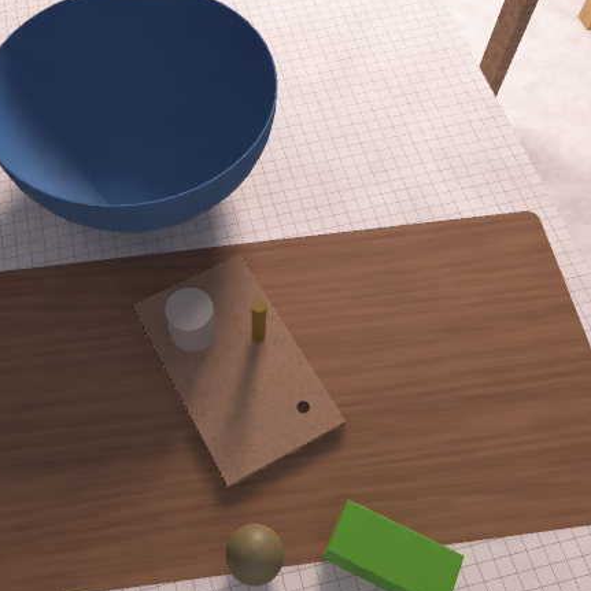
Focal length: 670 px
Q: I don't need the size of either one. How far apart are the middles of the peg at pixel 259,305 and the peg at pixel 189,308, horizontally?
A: 0.057 m
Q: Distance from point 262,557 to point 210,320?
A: 0.186 m
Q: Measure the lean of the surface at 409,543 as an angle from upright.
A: 90 degrees
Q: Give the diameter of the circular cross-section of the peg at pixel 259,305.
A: 0.012 m
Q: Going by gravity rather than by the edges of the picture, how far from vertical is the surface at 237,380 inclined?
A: 90 degrees
